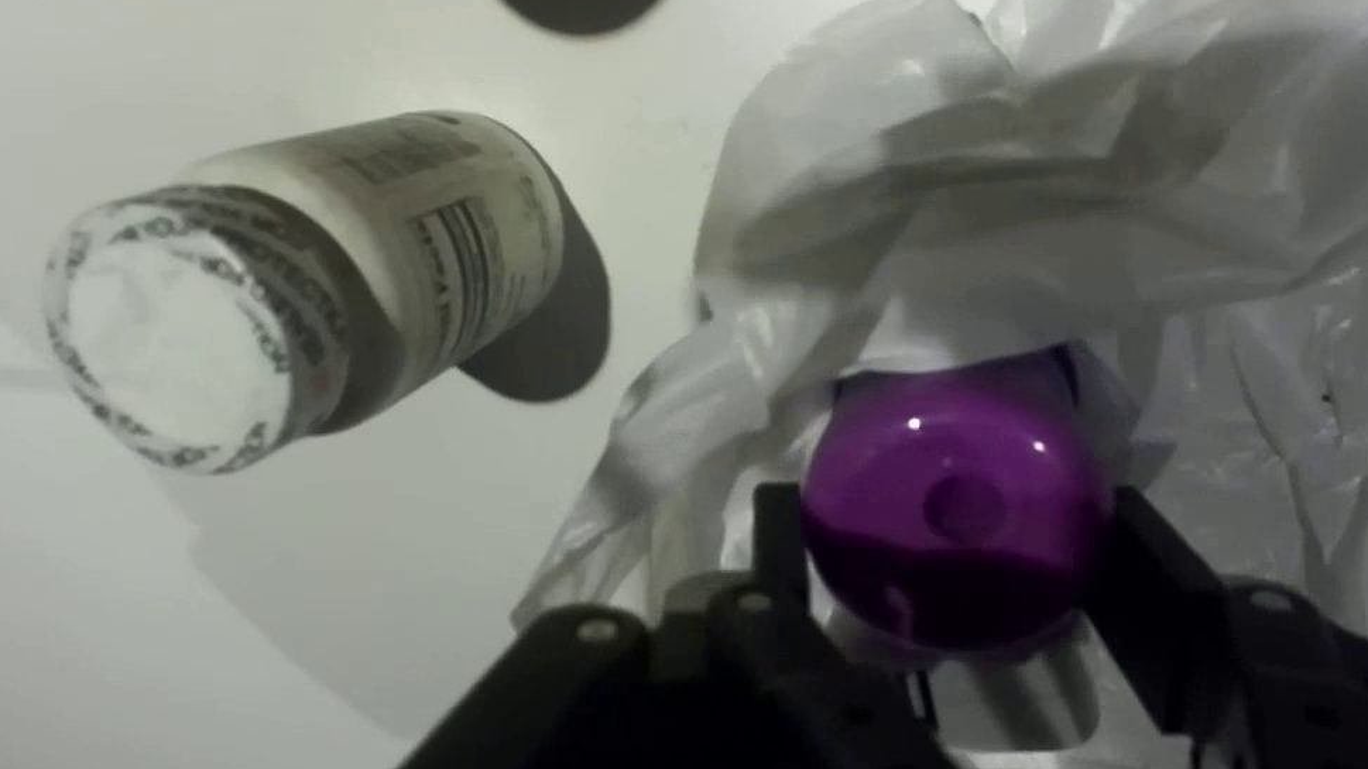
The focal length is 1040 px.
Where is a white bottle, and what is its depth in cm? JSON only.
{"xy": [324, 288], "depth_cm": 14.4}
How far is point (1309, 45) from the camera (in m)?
0.118
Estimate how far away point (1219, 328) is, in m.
0.182
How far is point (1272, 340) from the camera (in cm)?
18.1
